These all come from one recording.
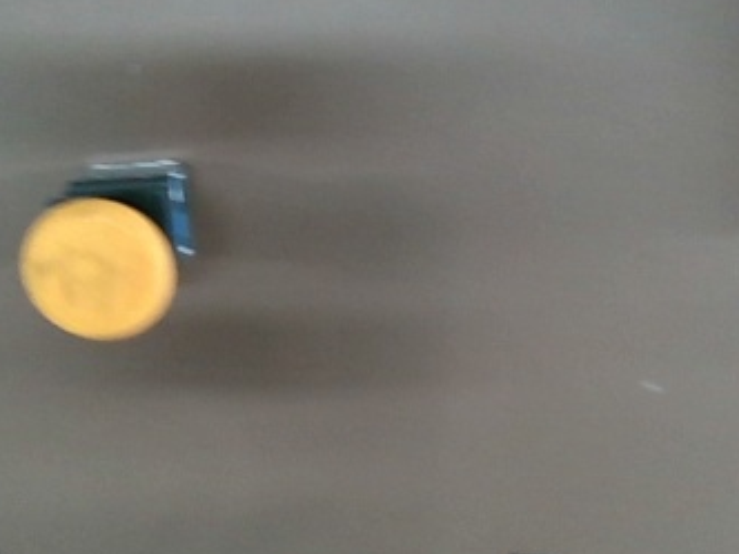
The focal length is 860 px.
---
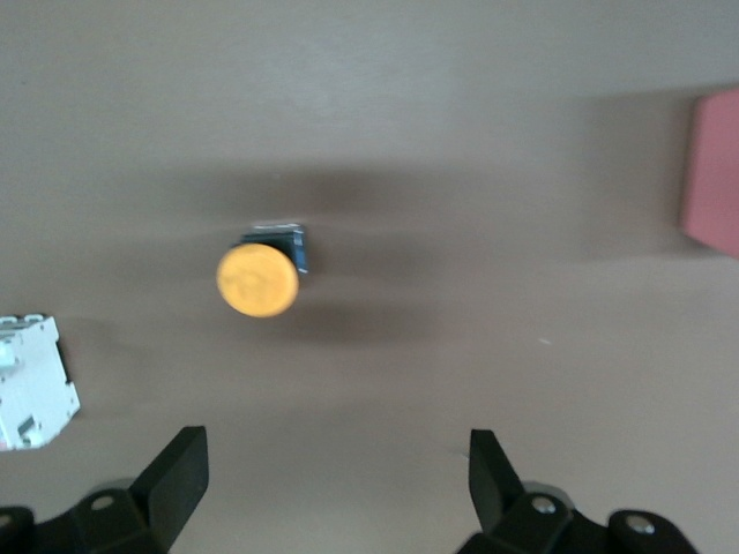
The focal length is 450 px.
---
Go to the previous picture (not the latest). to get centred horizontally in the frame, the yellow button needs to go right.
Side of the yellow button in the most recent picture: left.
